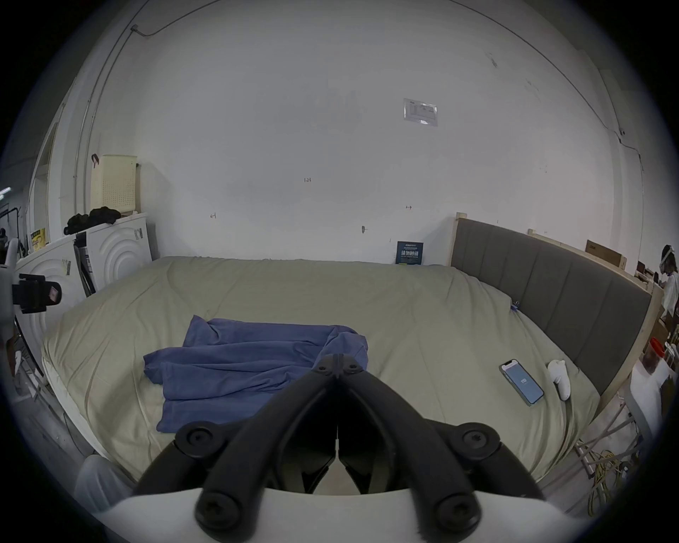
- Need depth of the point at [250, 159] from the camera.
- 101.3 centimetres
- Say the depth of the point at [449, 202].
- 110.9 centimetres
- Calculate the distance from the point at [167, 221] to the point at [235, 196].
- 65.6 centimetres
